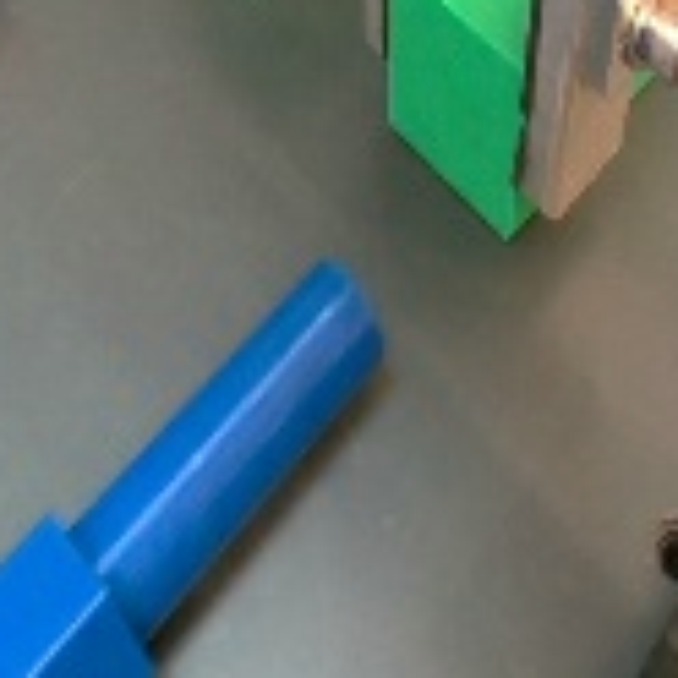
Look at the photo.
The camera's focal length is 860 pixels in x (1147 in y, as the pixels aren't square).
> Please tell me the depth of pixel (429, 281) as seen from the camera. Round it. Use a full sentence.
From the viewpoint of this photo, pixel (429, 281) is 14 cm away.
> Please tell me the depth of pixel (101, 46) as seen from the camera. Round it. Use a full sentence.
From the viewpoint of this photo, pixel (101, 46) is 17 cm away.
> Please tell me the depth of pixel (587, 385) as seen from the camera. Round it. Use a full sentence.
From the viewpoint of this photo, pixel (587, 385) is 13 cm away.
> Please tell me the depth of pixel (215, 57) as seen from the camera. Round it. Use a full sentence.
From the viewpoint of this photo, pixel (215, 57) is 17 cm away.
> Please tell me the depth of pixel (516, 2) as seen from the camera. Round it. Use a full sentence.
From the viewpoint of this photo, pixel (516, 2) is 14 cm away.
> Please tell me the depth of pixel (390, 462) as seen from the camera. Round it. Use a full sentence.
From the viewpoint of this photo, pixel (390, 462) is 13 cm away.
